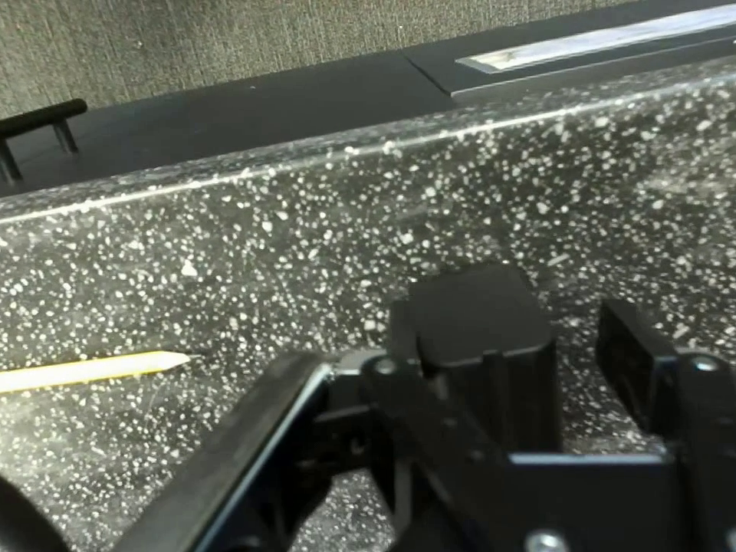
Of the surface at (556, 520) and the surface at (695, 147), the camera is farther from the surface at (695, 147).
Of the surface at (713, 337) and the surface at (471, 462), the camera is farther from the surface at (713, 337).
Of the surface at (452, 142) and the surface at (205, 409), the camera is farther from the surface at (205, 409).
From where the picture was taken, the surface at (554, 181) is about 7 inches away.
